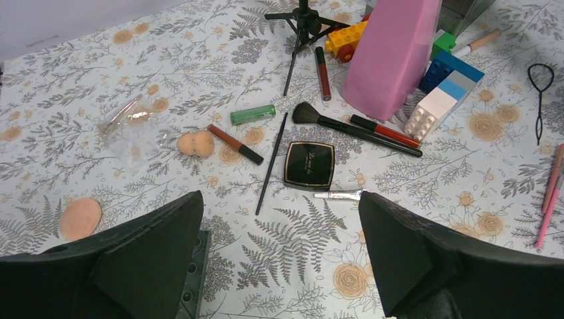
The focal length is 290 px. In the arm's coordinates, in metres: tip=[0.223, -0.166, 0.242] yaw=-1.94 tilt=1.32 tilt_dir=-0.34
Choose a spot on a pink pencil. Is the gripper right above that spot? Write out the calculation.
Pink pencil: pixel (547, 217)
Spot straight below the gripper: (296, 256)
Error right in the picture ≈ 0.304 m
Error up in the picture ≈ 0.043 m
Picture right, in the arm's axes = (cos(yaw), sin(yaw)) = (cos(-1.94), sin(-1.94)) = (-0.361, -0.933)
Picture up, in the arm's axes = (-sin(yaw), cos(yaw)) = (0.933, -0.361)
Move = error right · picture right + error up · picture up = 0.304 · (-0.361, -0.933) + 0.043 · (0.933, -0.361) = (-0.070, -0.299) m
Target = tip + move = (0.223, -0.166) + (-0.070, -0.299) = (0.153, -0.465) m
Length of the move = √((-0.070)² + (-0.299)²) = 0.307 m
Lined up (within 0.02 m)? 0.307 ≥ 0.02, so no
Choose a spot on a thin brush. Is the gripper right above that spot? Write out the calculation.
Thin brush: pixel (306, 114)
Spot straight below the gripper: (296, 256)
Error right in the picture ≈ 0.017 m
Error up in the picture ≈ 0.200 m
Picture right, in the arm's axes = (cos(yaw), sin(yaw)) = (cos(-1.94), sin(-1.94)) = (-0.361, -0.933)
Picture up, in the arm's axes = (-sin(yaw), cos(yaw)) = (0.933, -0.361)
Move = error right · picture right + error up · picture up = 0.017 · (-0.361, -0.933) + 0.200 · (0.933, -0.361) = (0.180, -0.088) m
Target = tip + move = (0.223, -0.166) + (0.180, -0.088) = (0.403, -0.254) m
Length of the move = √(0.180² + (-0.088)²) = 0.200 m
Lined up (within 0.02 m)? 0.200 ≥ 0.02, so no
